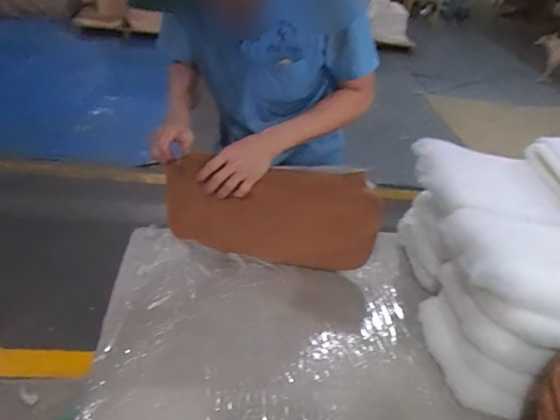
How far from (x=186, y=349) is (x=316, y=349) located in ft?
0.792

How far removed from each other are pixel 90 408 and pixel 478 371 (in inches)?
25.03

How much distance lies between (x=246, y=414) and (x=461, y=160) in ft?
2.037

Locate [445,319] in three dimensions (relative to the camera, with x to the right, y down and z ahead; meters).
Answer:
(0.310, 0.205, 0.840)

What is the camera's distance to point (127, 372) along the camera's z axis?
72.3 cm

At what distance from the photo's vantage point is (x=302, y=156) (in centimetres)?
106.1

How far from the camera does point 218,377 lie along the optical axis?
747 millimetres

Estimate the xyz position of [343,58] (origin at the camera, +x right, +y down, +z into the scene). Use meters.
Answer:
(0.128, -0.306, 0.898)

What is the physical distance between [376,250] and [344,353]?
1.029 ft

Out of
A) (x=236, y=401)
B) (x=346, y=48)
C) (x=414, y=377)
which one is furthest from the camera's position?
(x=346, y=48)

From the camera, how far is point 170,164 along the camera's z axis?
0.888 metres

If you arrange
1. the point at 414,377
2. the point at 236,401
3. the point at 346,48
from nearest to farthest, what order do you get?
the point at 236,401 → the point at 414,377 → the point at 346,48

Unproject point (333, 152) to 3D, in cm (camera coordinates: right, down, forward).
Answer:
(13.3, -14.3, 111.0)

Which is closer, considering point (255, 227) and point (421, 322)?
point (421, 322)

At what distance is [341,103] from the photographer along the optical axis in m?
0.932

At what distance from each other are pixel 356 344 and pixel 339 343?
0.110 feet

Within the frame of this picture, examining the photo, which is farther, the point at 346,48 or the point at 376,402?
the point at 346,48

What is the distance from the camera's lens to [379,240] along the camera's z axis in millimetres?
1087

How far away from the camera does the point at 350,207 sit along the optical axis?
0.890 m

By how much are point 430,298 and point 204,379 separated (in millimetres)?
456

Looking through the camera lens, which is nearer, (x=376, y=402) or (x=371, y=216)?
(x=376, y=402)

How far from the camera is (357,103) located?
962 mm

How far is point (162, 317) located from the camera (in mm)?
826
